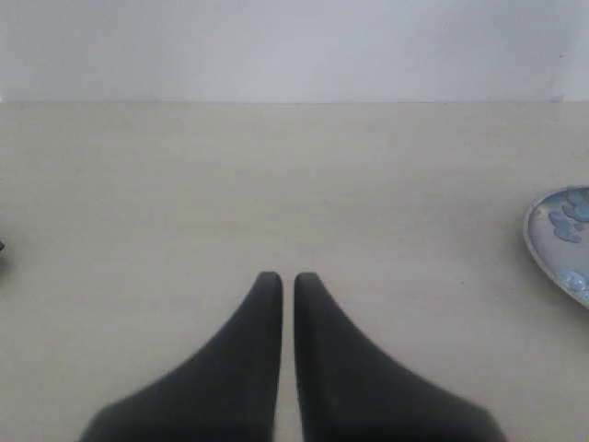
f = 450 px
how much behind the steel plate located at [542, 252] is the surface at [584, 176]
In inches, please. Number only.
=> 4.8
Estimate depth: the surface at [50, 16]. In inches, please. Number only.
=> 24.1
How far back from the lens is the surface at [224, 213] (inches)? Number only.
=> 17.8
